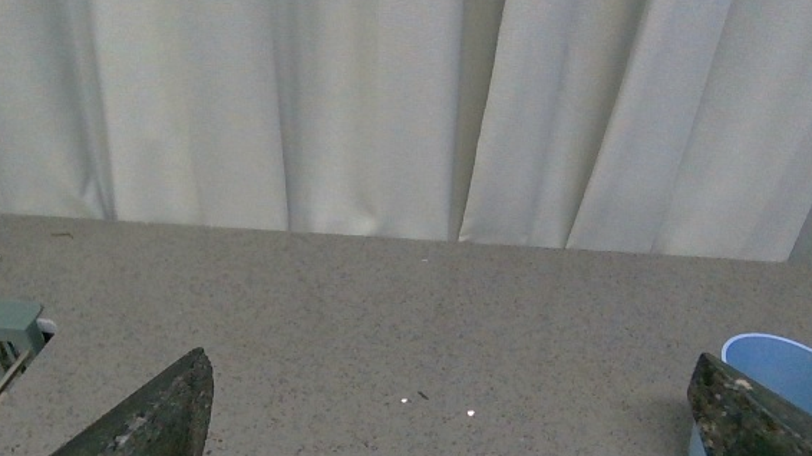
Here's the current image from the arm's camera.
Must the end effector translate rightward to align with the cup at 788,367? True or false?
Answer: true
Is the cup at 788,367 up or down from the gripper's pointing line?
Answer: It's down.
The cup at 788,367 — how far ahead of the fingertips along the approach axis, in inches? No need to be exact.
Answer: Around 9 inches forward.
